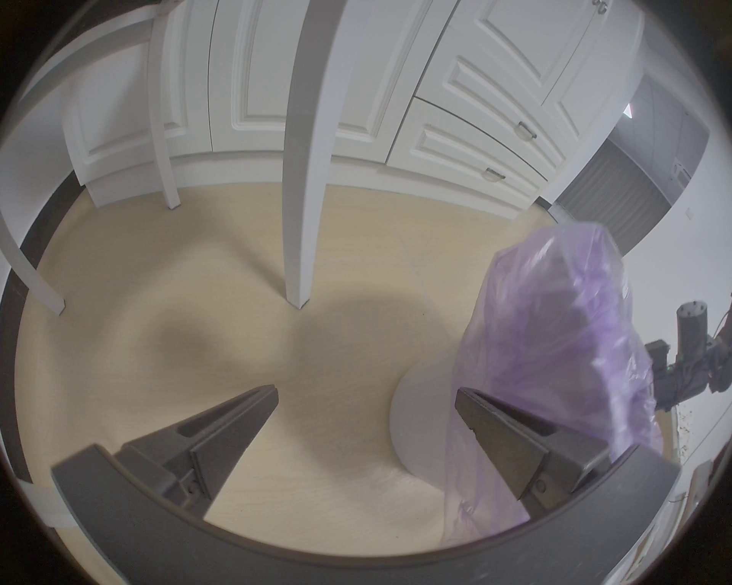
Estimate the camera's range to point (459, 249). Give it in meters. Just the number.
0.489
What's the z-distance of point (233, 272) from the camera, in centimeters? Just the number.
27.0
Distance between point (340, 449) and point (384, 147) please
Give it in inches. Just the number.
22.9
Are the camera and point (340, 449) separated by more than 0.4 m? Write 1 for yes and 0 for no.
0
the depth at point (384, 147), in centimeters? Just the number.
40.8
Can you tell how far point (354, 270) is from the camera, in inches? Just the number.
13.5
